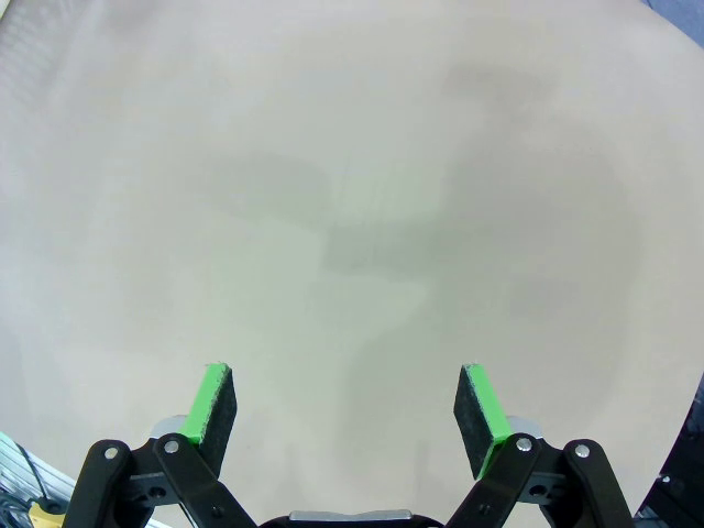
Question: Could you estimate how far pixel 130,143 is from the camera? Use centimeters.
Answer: I'd say 25.6 cm.

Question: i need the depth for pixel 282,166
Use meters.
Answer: The depth is 0.258 m.

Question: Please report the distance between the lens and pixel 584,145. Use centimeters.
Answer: It's 25.5 cm away.

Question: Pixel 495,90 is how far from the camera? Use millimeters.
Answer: Approximately 252 mm.

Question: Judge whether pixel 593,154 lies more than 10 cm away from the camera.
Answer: Yes.

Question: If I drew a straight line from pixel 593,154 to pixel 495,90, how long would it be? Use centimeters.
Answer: Roughly 9.0 cm in a straight line.

